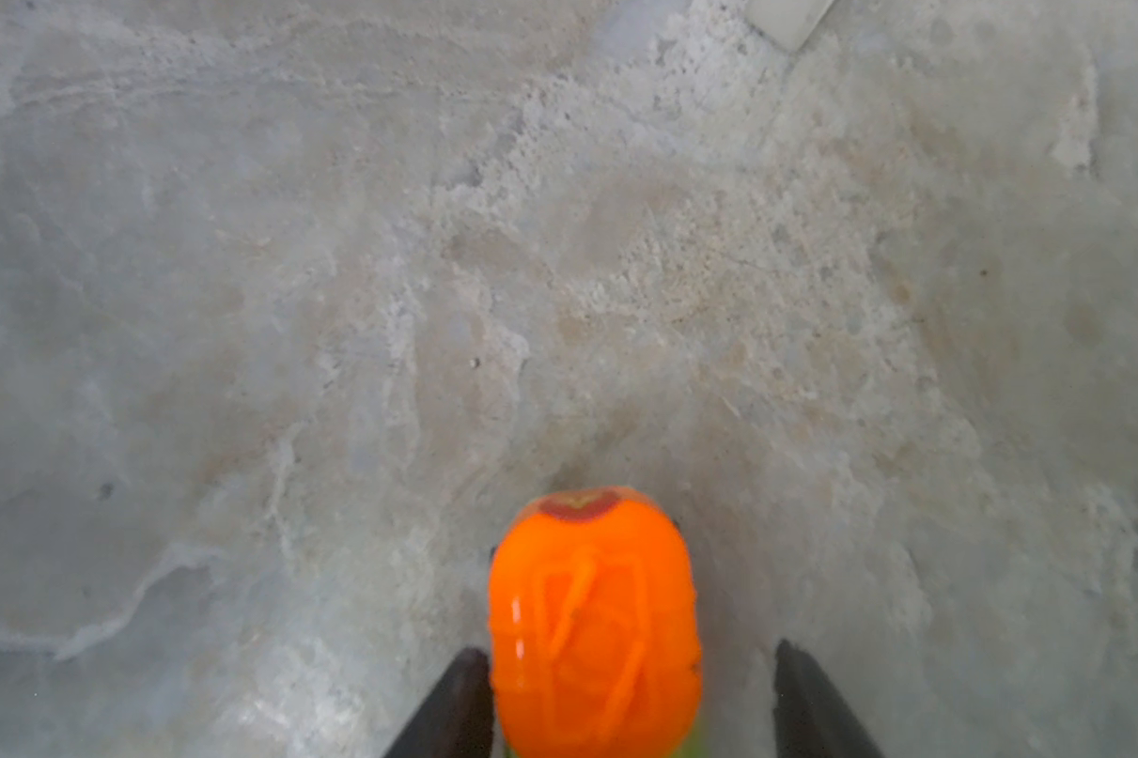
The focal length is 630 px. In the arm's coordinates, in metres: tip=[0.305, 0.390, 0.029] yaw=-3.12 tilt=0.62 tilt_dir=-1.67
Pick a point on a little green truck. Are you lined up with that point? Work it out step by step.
Little green truck: at (594, 670)
Where the gripper would land if it went straight down: (625, 686)
Offset right in the picture ~ -0.006 m
Offset up in the picture ~ 0.010 m
Picture right, in the arm's axes = (cos(yaw), sin(yaw)) = (cos(-3.12), sin(-3.12)) = (-1.000, -0.022)
Picture up, in the arm's axes = (-sin(yaw), cos(yaw)) = (0.022, -1.000)
Move = offset right * picture right + offset up * picture up = -0.006 * (-1.000, -0.022) + 0.010 * (0.022, -1.000) = (0.006, -0.010) m
Target = tip + move = (0.305, 0.390) + (0.006, -0.010) = (0.311, 0.380) m
Distance to move = sqrt(0.006**2 + (-0.010)**2) = 0.012 m
Lined up (within 0.02 m)? 0.012 < 0.02, so yes
